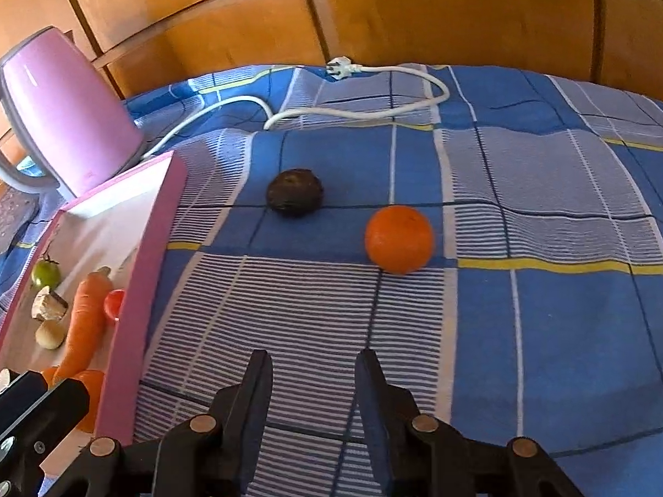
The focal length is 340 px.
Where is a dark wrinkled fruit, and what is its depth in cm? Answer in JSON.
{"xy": [294, 193], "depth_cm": 23.0}
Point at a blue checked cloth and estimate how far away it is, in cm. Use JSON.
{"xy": [581, 310], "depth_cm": 14.1}
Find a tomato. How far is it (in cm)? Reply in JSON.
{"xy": [114, 300], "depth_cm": 19.4}
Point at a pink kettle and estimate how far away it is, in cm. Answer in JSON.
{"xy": [67, 119], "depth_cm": 28.8}
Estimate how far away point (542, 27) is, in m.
0.27
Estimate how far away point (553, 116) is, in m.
0.23
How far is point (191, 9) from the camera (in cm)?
34.9
